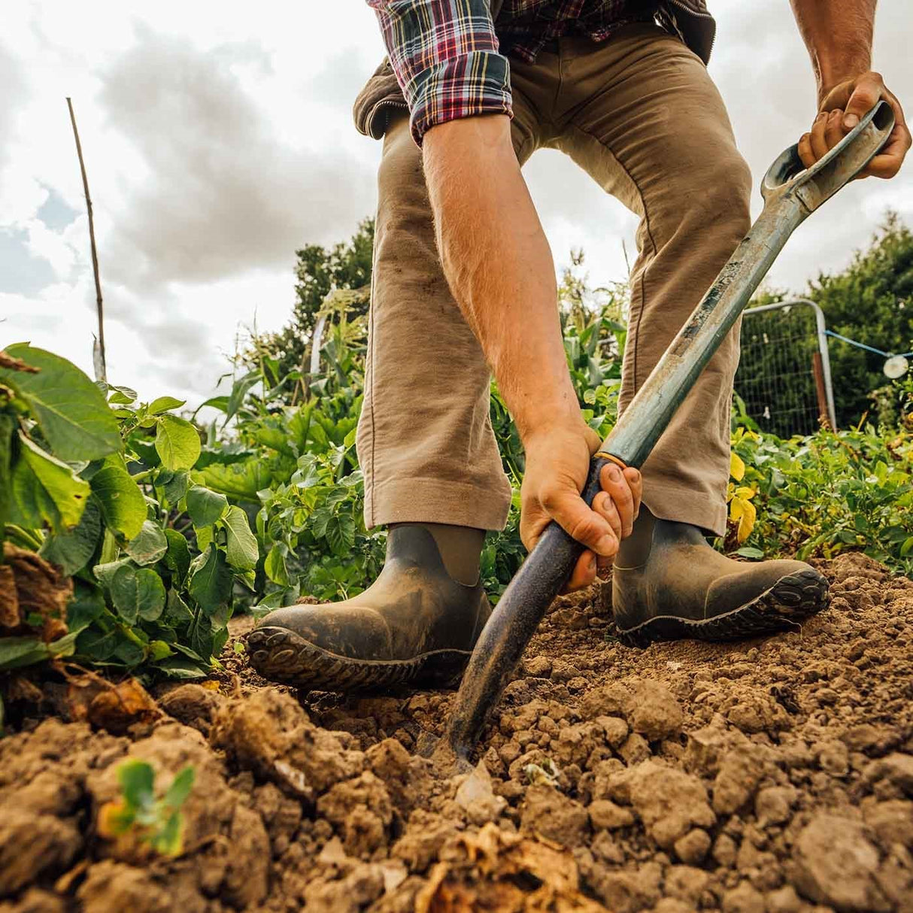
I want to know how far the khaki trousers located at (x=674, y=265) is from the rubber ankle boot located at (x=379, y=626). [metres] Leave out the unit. 0.65
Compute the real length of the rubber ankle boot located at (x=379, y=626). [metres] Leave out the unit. 0.27
